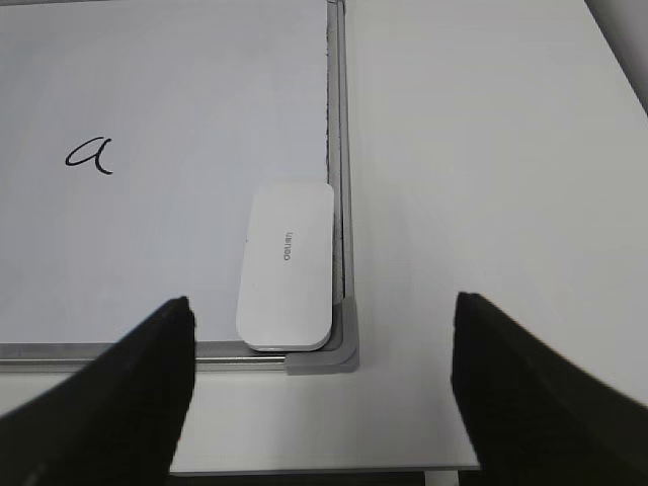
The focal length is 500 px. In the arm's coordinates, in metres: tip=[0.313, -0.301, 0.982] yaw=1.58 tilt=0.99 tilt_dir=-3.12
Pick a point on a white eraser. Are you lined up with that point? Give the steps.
White eraser: pixel (285, 313)
Spot straight below the gripper: (324, 456)
Gap right in the image ~ -0.024 m
Gap up in the image ~ 0.085 m
Image right, in the arm's axes = (cos(yaw), sin(yaw)) = (cos(1.58), sin(1.58)) = (-0.009, 1.000)
Image up, in the arm's axes = (-sin(yaw), cos(yaw)) = (-1.000, -0.009)
Move = gap right * image right + gap up * image up = -0.024 * (-0.009, 1.000) + 0.085 * (-1.000, -0.009) = (-0.085, -0.025) m
Target = tip + move = (0.313, -0.301) + (-0.085, -0.025) = (0.228, -0.326) m
Length of the move = sqrt((-0.085)**2 + (-0.025)**2) = 0.089 m
Lined up (within 0.02 m)? 0.089 >= 0.02, so no
